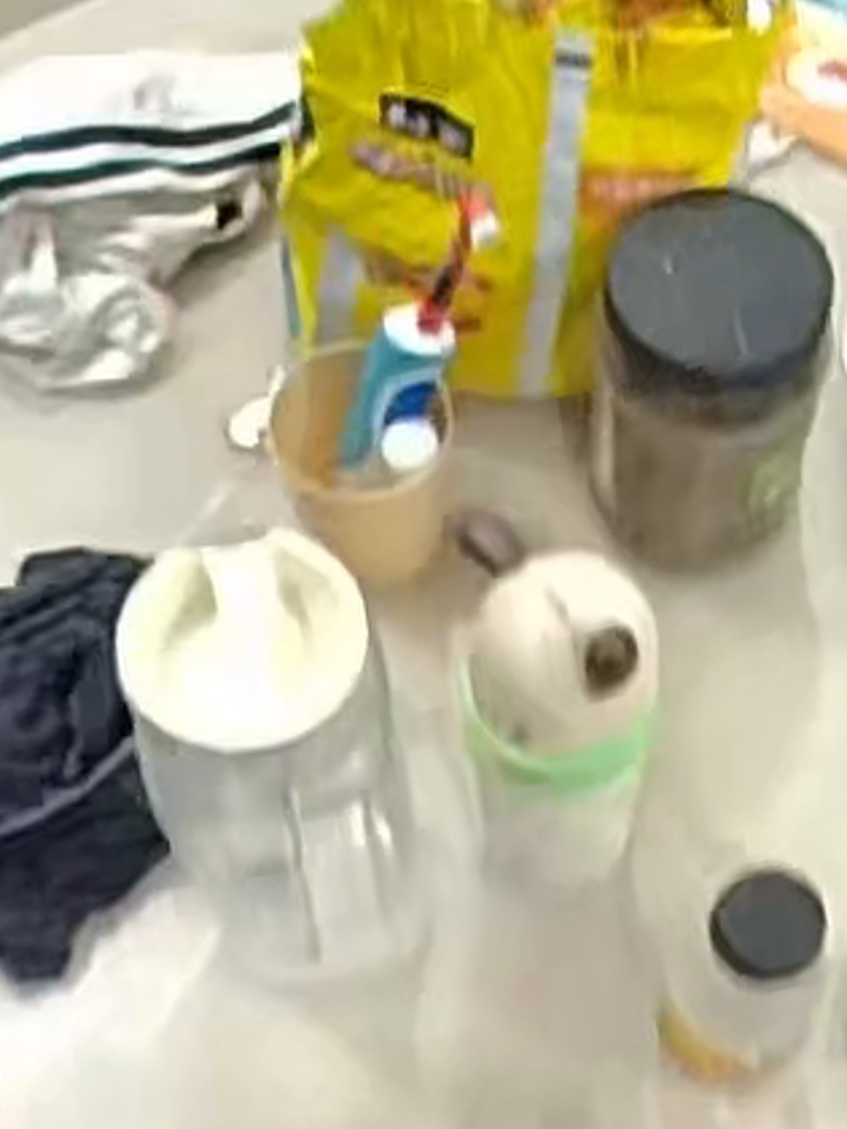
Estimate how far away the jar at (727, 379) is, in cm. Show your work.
Edge pixels: (725, 186), (696, 572)
Real span ~ 16.8 cm
Apparent span = sqrt((725 - 696)**2 + (572 - 186)**2) = 387 px
Focal length ~ 1740 px
Depth = focal length * real span / apparent span = 1740 * 16.8 / 387 = 75.5 cm
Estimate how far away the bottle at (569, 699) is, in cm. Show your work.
Edge pixels: (557, 549), (562, 890)
Real span ~ 13.0 cm
Apparent span = sqrt((562 - 557)**2 + (890 - 549)**2) = 341 px
Depth = focal length * real span / apparent span = 1740 * 13.0 / 341 = 66.3 cm
